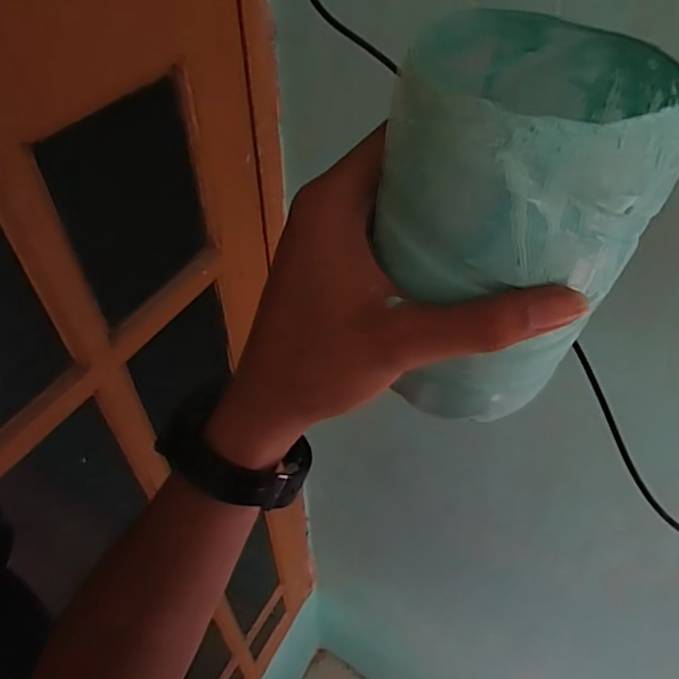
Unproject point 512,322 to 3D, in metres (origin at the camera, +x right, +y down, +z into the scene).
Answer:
(0.056, -0.006, 0.186)

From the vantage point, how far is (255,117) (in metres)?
0.472

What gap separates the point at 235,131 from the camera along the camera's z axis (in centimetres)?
45.8

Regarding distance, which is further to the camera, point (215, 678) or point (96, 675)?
point (215, 678)

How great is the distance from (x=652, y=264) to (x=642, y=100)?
24.8cm

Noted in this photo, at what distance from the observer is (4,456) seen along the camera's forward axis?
1.298 feet

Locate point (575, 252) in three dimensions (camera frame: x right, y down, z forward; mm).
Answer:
(72, -27, 174)

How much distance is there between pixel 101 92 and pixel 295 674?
169.8 centimetres

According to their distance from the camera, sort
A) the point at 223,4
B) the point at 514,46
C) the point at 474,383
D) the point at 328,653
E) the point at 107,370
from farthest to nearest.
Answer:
the point at 328,653, the point at 107,370, the point at 223,4, the point at 474,383, the point at 514,46

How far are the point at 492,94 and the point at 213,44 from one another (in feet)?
0.857

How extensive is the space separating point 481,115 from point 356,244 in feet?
0.241

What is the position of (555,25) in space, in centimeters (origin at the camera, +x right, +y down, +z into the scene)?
(7.2, -10.5, 18.7)

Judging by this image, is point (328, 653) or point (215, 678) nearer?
point (215, 678)

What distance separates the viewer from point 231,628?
1.026 metres

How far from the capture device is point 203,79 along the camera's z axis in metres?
0.405

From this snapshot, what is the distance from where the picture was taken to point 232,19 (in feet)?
1.316

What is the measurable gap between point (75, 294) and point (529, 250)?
319mm

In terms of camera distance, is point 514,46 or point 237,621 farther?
point 237,621

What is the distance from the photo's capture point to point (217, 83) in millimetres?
418

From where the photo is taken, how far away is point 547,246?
0.561ft

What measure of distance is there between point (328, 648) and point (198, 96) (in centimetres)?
172.7

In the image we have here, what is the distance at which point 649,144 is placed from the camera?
0.151 meters

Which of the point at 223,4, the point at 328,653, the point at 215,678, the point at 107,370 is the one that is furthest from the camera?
the point at 328,653
